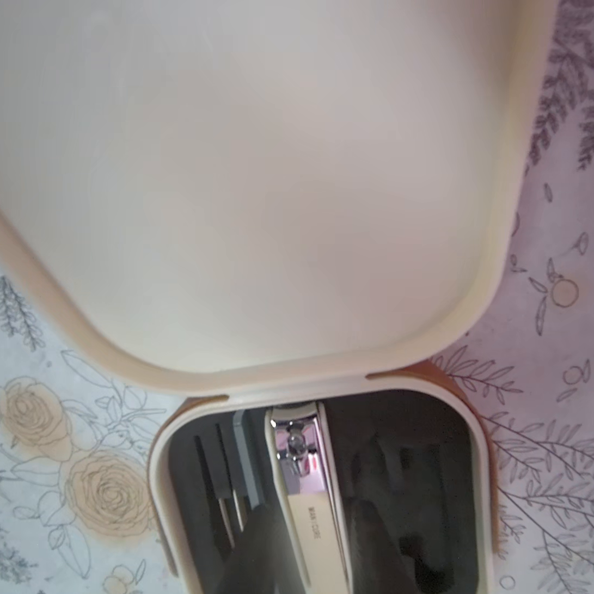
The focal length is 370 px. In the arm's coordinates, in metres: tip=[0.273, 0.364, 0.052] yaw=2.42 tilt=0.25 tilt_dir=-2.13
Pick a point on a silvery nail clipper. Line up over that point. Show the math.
Silvery nail clipper: at (307, 497)
Spot straight below the gripper: (316, 474)
Offset right in the picture ≈ -0.003 m
Offset up in the picture ≈ -0.008 m
Picture right, in the arm's axes = (cos(yaw), sin(yaw)) = (cos(2.42), sin(2.42)) = (-0.751, 0.661)
Picture up, in the arm's axes = (-sin(yaw), cos(yaw)) = (-0.661, -0.751)
Move = offset right * picture right + offset up * picture up = -0.003 * (-0.751, 0.661) + (-0.008) * (-0.661, -0.751) = (0.008, 0.004) m
Goal = tip + move = (0.273, 0.364) + (0.008, 0.004) = (0.281, 0.368) m
Distance to move = sqrt(0.008^2 + 0.004^2) = 0.009 m
Lined up to begin with (within 0.02 m)? 0.009 < 0.02, so yes
